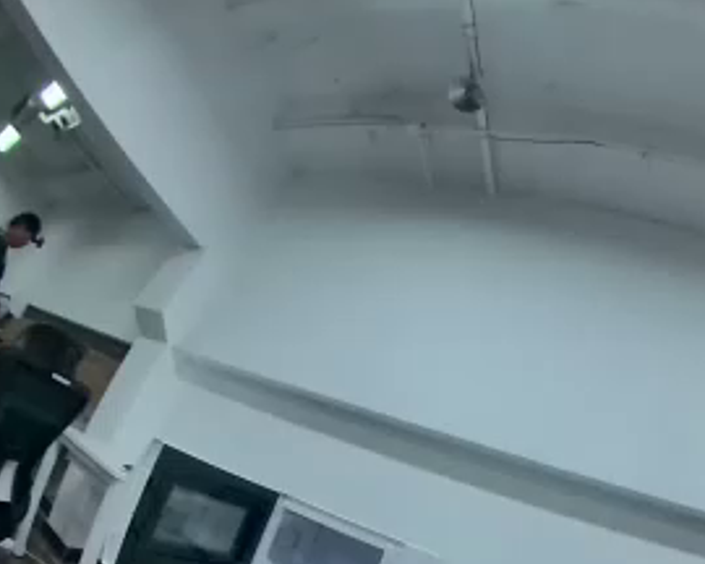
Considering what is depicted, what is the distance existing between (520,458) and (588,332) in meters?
0.694

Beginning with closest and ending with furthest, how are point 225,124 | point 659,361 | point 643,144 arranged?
point 659,361 → point 643,144 → point 225,124

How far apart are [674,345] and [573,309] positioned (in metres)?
0.523

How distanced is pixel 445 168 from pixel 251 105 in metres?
1.453

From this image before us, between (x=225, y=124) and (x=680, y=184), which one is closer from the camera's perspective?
(x=680, y=184)

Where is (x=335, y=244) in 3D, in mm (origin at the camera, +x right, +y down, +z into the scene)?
(-107, -236, 2672)

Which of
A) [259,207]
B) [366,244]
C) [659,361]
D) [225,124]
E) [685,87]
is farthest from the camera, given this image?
[259,207]

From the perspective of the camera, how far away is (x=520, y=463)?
4.499 feet

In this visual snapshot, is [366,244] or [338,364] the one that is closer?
[338,364]

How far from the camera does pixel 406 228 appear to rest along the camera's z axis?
2.531m

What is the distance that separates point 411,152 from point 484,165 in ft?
1.702

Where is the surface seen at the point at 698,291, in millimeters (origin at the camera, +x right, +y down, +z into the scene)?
(1668, -90, 1510)

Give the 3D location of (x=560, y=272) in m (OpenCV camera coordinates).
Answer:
(1.032, -0.100, 1.882)

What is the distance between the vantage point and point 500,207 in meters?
2.378

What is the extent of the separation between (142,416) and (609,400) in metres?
2.684

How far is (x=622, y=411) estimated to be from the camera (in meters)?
1.282

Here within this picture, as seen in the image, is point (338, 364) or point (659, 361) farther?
point (338, 364)

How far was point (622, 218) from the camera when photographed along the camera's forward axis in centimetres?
199.9

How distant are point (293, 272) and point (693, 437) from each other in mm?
2378

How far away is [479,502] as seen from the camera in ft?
4.556

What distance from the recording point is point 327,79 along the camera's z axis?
2868 mm

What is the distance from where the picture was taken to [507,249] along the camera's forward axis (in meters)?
2.119

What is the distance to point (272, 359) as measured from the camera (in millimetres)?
2232
